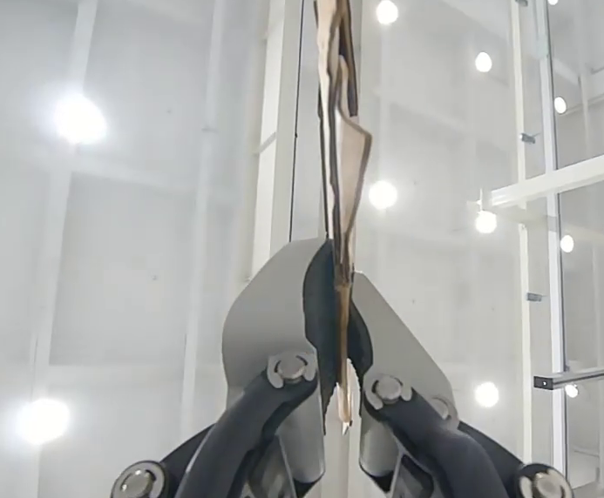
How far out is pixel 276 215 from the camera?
232.68 inches

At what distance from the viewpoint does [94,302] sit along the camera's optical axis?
276.65 inches

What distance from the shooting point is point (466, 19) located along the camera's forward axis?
816.8 cm

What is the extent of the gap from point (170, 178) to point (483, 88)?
20.391ft

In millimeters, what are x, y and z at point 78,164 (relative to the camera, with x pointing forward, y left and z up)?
(7085, 3603, 1354)

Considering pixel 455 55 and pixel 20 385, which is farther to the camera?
pixel 455 55

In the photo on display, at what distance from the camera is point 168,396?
722.6 cm

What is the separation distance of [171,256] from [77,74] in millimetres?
3265

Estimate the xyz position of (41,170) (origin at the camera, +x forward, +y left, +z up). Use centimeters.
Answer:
(684.7, 406.7, 122.8)

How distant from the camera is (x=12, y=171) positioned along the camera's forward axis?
21.869ft

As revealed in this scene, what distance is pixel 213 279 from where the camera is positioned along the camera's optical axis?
761.1 centimetres

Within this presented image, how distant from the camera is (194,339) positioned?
24.199 ft

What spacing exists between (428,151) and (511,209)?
3.882 meters

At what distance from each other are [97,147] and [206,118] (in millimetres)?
1873

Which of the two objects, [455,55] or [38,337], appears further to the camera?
[455,55]

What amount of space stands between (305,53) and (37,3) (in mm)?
4279

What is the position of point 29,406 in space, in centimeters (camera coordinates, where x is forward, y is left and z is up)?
(649.6, 423.2, -242.5)

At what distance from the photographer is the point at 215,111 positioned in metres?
7.806

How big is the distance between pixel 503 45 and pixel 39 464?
35.480 ft

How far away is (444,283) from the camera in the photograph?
752.0cm
